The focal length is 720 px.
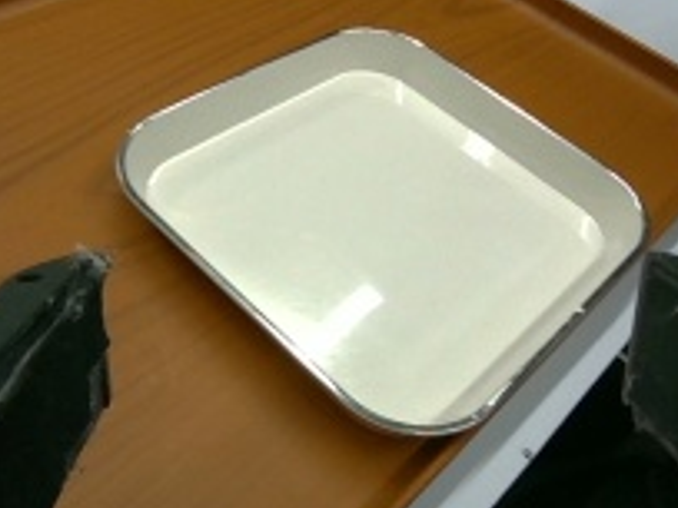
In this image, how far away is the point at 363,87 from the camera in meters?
0.32

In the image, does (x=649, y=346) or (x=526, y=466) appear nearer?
(x=649, y=346)

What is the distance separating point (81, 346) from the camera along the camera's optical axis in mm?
90

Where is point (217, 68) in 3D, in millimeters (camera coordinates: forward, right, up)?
(314, -54, 82)

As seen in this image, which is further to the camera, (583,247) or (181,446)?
(583,247)

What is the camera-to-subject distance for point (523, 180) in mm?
302

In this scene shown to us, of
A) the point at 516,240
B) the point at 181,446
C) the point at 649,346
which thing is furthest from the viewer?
the point at 516,240

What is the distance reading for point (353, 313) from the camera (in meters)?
0.24

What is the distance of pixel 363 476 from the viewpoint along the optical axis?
0.21 metres

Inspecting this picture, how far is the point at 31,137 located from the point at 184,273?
8.5 cm

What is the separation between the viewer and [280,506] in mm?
197

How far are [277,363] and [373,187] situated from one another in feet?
0.29

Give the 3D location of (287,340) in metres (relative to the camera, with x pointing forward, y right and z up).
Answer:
(0.218, -0.016, -0.026)

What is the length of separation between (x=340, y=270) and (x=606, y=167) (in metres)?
0.12

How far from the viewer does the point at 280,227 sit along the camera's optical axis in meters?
0.26

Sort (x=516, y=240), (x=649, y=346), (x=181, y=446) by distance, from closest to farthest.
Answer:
1. (x=649, y=346)
2. (x=181, y=446)
3. (x=516, y=240)

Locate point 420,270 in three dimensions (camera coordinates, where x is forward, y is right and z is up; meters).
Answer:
(0.262, 0.029, -0.006)

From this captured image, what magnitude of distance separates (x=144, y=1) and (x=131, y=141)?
0.12 m

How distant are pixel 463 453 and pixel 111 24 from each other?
23.8cm

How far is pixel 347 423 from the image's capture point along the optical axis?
0.713 feet

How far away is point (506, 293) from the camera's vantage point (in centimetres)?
26.2

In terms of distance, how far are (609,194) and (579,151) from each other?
0.068ft
